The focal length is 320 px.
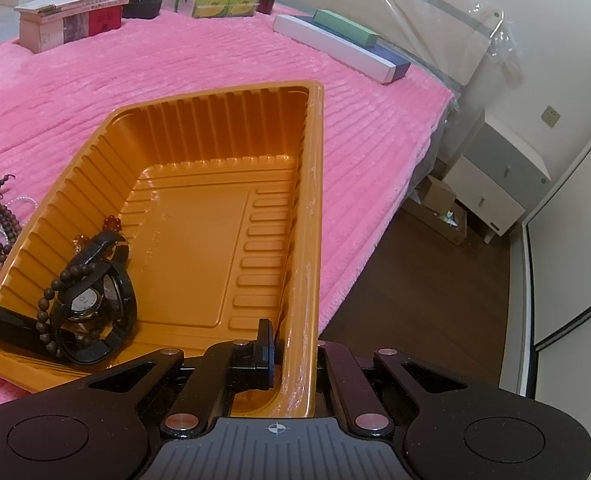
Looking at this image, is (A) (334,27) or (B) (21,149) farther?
(A) (334,27)

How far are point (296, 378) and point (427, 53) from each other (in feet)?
5.17

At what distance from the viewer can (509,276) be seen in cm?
129.1

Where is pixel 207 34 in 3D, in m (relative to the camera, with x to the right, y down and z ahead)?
(-0.190, -0.471, 0.612)

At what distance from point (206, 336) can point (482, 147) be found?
136.5 cm

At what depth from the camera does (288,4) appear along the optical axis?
4.421ft

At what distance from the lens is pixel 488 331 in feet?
3.40

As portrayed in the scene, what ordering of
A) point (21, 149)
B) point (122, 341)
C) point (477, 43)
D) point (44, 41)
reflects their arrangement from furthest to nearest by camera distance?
point (477, 43), point (44, 41), point (21, 149), point (122, 341)

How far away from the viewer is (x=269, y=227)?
0.21 m

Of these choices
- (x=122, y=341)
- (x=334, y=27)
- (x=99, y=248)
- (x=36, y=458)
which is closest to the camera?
(x=36, y=458)

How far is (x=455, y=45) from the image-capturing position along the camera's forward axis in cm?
115.0

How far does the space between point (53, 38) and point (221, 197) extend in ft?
1.95

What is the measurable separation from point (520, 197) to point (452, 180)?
0.33 metres

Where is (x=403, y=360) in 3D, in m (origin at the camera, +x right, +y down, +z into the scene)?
(0.029, 0.031, 0.078)

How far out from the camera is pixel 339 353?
9.0 cm

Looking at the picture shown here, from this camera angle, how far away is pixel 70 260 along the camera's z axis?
178 millimetres

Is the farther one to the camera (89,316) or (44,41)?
(44,41)

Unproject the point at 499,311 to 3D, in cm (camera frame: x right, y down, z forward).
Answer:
(84.3, 28.1, 112.5)

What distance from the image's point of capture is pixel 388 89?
2.280 feet

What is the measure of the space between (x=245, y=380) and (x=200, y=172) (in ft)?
0.69

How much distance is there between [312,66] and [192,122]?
467 mm

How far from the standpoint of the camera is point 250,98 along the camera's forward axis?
24.3 centimetres

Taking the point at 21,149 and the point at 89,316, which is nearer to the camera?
the point at 89,316
